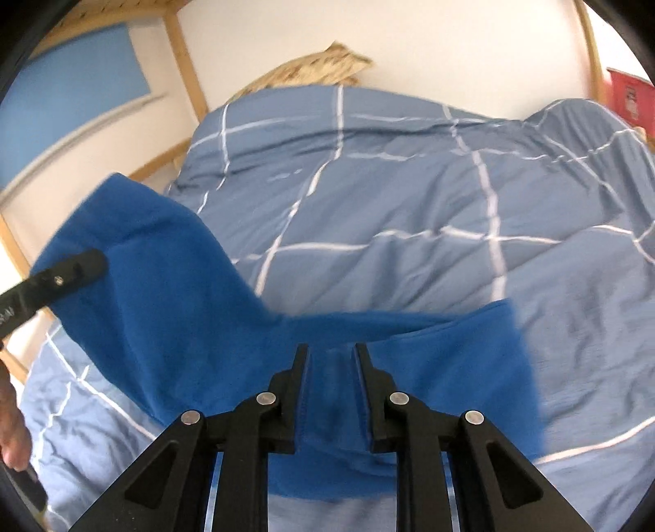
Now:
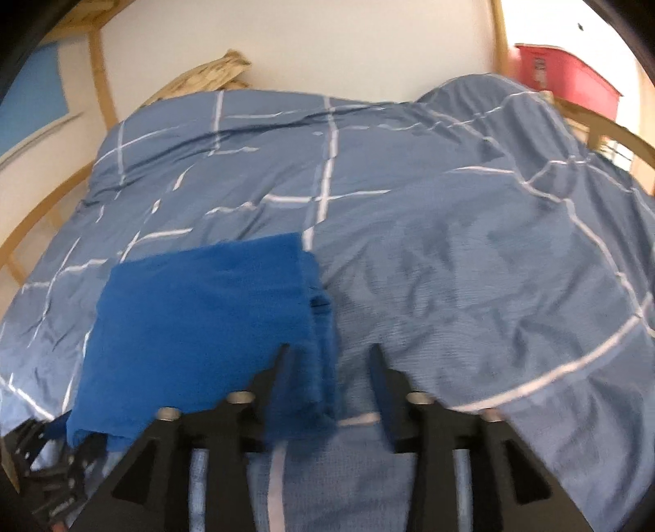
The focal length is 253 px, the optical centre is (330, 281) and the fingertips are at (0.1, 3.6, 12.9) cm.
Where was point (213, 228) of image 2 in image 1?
[398, 258]
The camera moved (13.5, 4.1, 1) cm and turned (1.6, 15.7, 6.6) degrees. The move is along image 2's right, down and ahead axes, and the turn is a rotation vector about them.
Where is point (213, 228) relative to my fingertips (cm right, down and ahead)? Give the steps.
Match in image 1: (398, 258)
Lens distortion: too large to triangulate
Depth ≈ 27.8 cm
Right of the camera ≈ -14.3 cm
Down from the camera ≈ -6.5 cm
Offset = (right, down, depth) - fingertips = (-14.3, -6.5, 27.8) - (0.1, 3.6, 12.9) = (-14.4, -10.1, 14.9) cm
Would closing now pinch that exact spot? no
